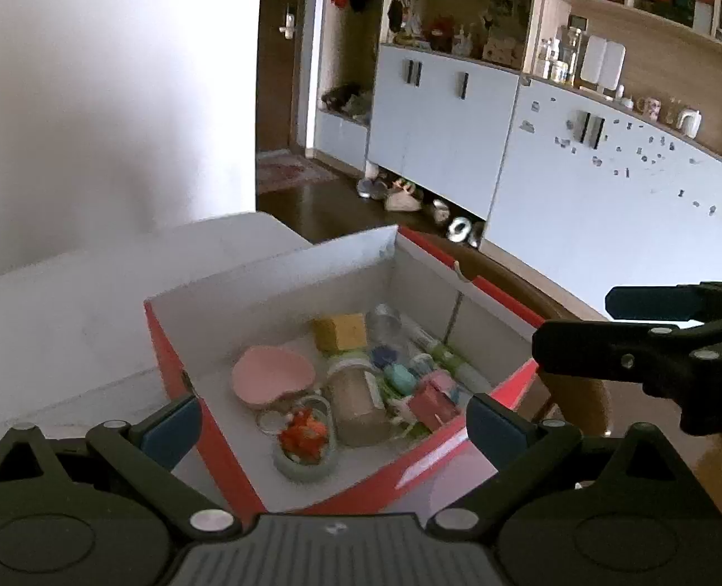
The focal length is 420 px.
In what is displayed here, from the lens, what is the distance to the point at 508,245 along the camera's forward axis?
198.2cm

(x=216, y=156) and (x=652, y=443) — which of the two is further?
(x=216, y=156)

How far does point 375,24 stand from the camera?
2.463 m

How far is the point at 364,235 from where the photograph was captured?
0.416 meters

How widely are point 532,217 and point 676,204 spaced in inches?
27.86

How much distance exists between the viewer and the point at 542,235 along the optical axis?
1809mm

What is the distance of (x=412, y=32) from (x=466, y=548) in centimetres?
271.8

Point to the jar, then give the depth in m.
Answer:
[359,400], 0.326 m

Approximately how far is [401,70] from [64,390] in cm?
230.9

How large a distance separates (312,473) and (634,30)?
2124 millimetres

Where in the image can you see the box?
[184,362]

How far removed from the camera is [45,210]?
3.012ft

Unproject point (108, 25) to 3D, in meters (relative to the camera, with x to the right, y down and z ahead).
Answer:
(-0.641, -0.703, 0.768)

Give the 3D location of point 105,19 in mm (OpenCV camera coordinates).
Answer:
(-646, -717, 754)

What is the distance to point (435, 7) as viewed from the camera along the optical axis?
6.869 feet

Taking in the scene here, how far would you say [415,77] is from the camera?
206.9 centimetres

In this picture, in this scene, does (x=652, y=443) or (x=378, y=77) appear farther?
(x=378, y=77)

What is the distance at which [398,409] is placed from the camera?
33.3 centimetres

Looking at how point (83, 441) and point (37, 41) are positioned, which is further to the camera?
point (37, 41)
